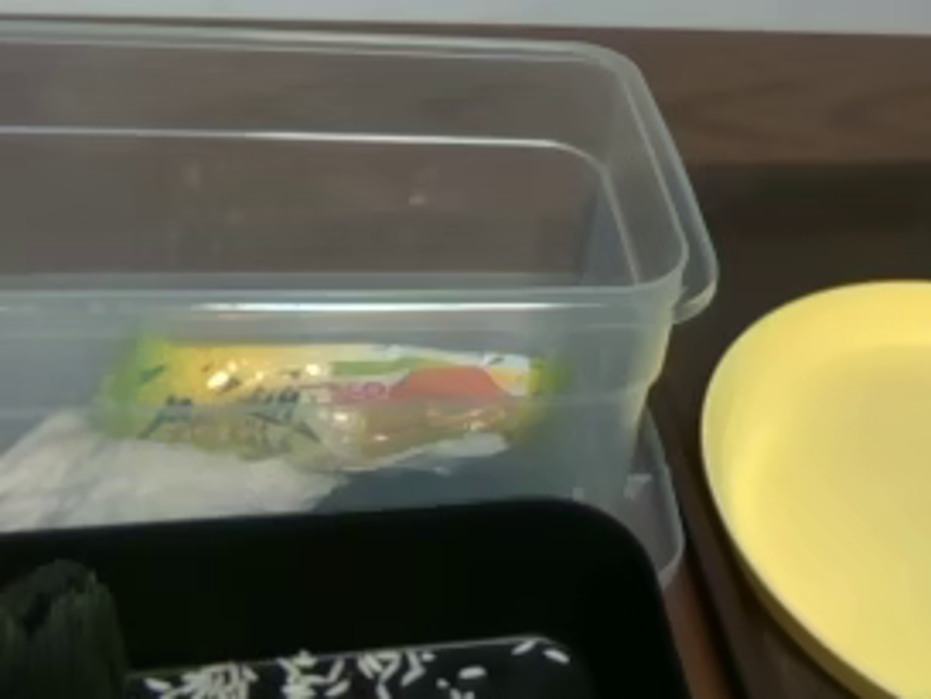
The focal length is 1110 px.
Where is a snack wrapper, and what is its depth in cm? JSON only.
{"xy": [325, 407], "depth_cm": 30.0}
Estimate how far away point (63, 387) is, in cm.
24.6
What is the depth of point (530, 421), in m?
0.270
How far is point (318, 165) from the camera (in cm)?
34.8
